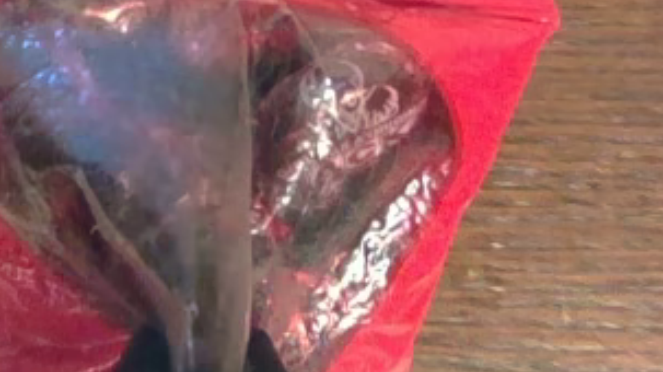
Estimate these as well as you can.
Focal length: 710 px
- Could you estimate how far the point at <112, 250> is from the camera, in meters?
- The camera is 0.097 meters from the point at <112, 250>.
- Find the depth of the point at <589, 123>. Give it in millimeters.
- Maybe 136 millimeters.
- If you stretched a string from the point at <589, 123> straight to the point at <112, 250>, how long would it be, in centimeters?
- My estimate is 8.7 centimeters.
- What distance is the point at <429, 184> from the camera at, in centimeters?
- 12.3 centimeters, roughly.
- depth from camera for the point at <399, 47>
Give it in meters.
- Around 0.120 meters.
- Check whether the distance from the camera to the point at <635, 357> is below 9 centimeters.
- No.
